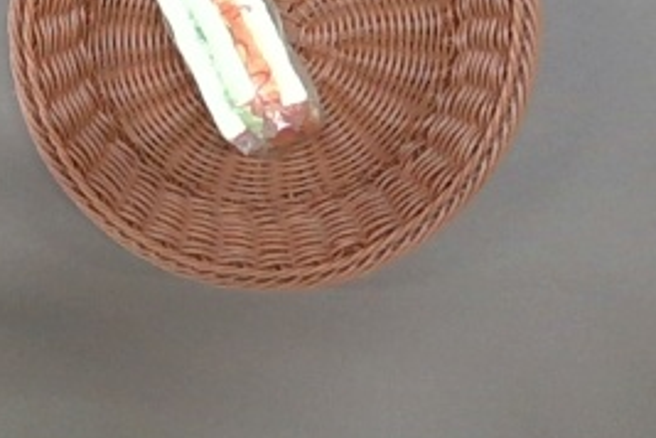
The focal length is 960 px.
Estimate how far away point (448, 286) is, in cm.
62.2
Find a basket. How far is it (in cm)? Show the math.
Position in the image: (431, 94)
Edge pixels: (11, 41), (536, 6)
Apparent size = √((536 - 11)² + (41 - 6)²) = 526 px
Physical size ≈ 28.9 cm
Distance from the camera = focal length · physical size / apparent size = 960 · 28.9 / 526 = 52.7 cm
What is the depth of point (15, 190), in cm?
61.9
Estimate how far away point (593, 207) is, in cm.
60.4
